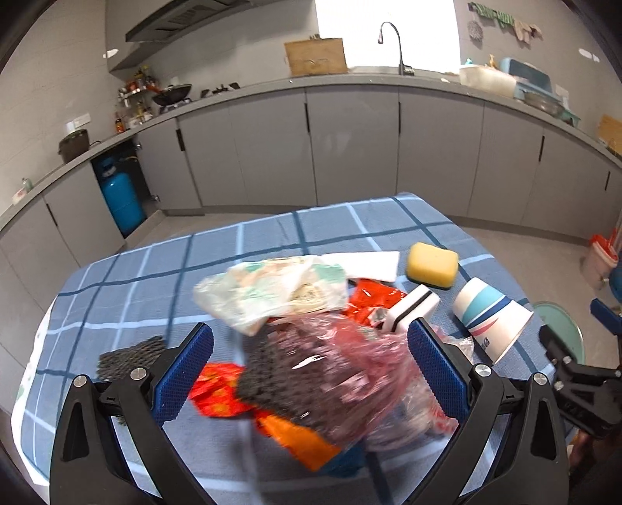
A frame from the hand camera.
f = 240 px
Which has the lower depth value, the point at x=158, y=159 or the point at x=341, y=376? Return JSON. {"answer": "point at x=341, y=376"}
distance from camera to the point at x=146, y=125, in mm? Return JSON. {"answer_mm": 1160}
Which sits closer to the camera, the point at x=493, y=321 or the point at x=374, y=91, in this frame? Return JSON. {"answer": "point at x=493, y=321"}
Depth of the point at x=446, y=108 from the viewer, in mm? Return JSON. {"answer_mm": 789}
How much is the distance from the point at x=146, y=125 to the point at x=374, y=91, in mm? Return JSON. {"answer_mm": 1420}
Distance between the point at x=493, y=321 and the point at x=481, y=133 please
Answer in mm. Return JSON. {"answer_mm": 1088}
